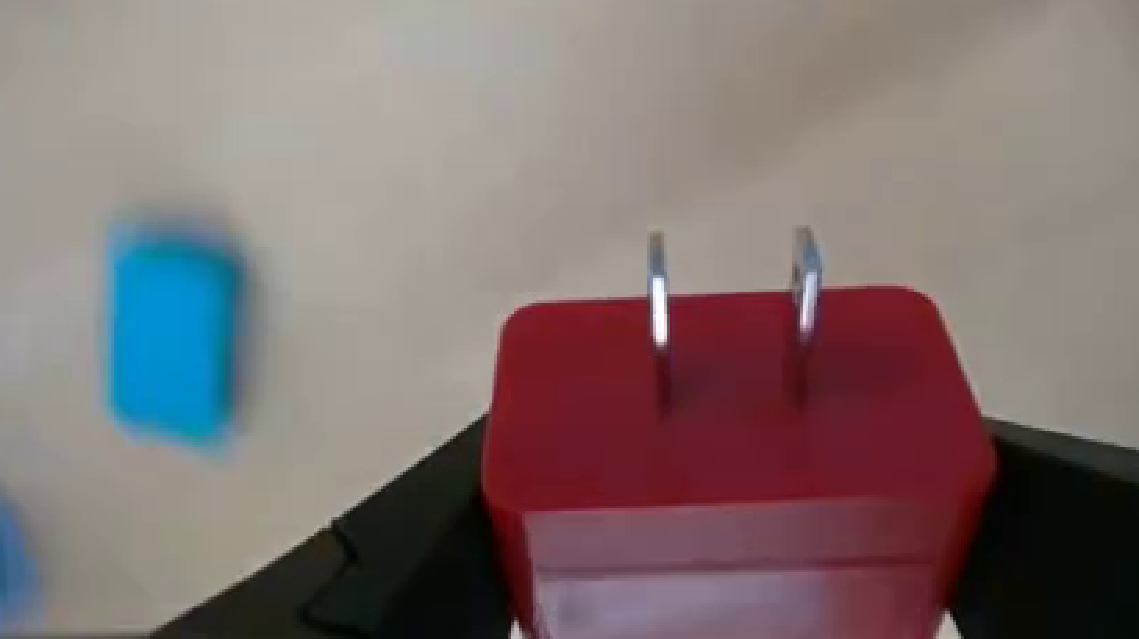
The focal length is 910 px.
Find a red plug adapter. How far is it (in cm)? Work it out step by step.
Position in the image: (729, 509)
Edge pixels: (491, 509), (988, 487)
Size in pixels = sqrt((988 - 491)**2 + (509 - 487)**2) = 497 px
Physical size ~ 4.3 cm
Distance = focal length * physical size / size in pixels = 910 * 4.3 / 497 = 7.9 cm
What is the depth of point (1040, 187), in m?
0.23
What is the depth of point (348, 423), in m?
0.29
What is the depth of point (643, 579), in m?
0.08
